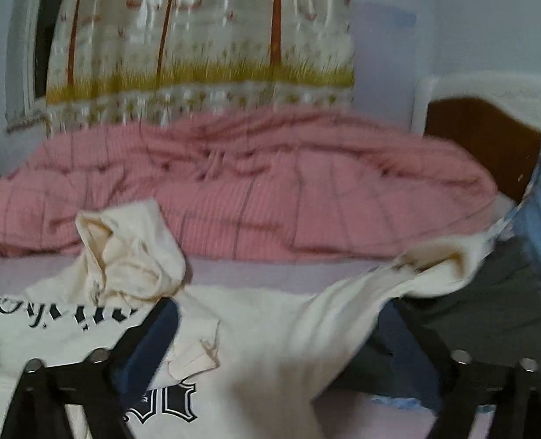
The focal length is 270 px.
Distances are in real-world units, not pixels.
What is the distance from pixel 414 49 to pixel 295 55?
2.153 feet

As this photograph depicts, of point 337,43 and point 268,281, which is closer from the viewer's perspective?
point 268,281

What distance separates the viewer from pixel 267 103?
3.403 feet

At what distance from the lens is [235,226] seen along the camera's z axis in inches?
20.07

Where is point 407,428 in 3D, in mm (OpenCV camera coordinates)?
(158, 245, 213)

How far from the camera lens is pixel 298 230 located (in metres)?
0.511

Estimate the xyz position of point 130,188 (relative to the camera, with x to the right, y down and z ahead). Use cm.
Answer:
(-33.4, -7.4, 58.1)

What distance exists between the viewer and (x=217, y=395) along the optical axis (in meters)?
0.270

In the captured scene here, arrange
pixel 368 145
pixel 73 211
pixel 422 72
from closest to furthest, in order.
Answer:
pixel 73 211 < pixel 368 145 < pixel 422 72

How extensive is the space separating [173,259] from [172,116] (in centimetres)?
75.0

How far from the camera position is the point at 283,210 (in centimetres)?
51.0

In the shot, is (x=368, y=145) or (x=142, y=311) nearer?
(x=142, y=311)

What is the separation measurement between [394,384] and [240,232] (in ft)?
1.226

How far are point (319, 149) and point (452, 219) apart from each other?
36.7cm

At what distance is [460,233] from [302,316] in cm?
45.2

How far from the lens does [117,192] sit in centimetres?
57.5

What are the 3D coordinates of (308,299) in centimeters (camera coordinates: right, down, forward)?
(5.9, 12.5, 40.8)

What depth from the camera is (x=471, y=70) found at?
79.0 centimetres

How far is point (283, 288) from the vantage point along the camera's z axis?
448 millimetres

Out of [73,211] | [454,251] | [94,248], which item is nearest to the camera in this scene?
[454,251]

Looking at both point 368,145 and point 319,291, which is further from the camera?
point 368,145

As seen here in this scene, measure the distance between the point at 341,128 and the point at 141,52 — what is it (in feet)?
2.942

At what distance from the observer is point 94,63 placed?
746 mm
